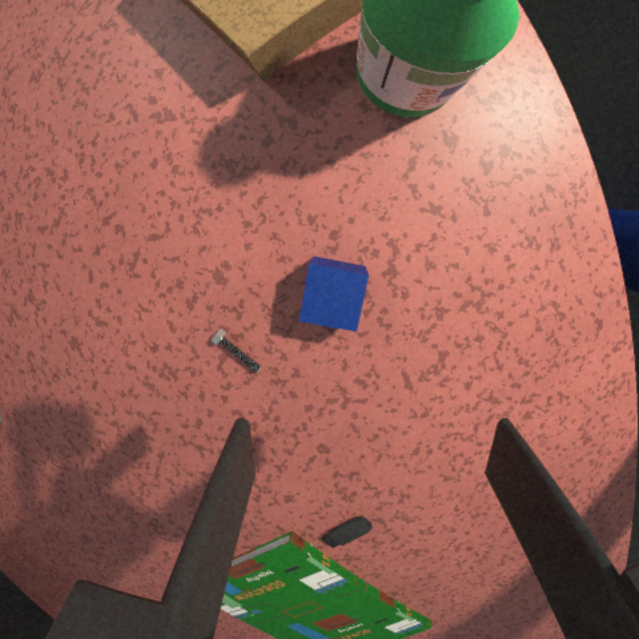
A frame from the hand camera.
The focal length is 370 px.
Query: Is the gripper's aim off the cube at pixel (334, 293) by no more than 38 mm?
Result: yep
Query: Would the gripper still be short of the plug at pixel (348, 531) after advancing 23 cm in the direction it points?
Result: nope
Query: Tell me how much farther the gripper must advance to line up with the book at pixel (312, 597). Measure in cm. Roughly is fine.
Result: around 12 cm
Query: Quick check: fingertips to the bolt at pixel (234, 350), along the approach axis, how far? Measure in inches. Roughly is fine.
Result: around 5 in
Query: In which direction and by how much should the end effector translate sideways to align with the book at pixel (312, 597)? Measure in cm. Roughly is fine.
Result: left: 4 cm
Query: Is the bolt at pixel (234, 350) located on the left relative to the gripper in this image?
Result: yep
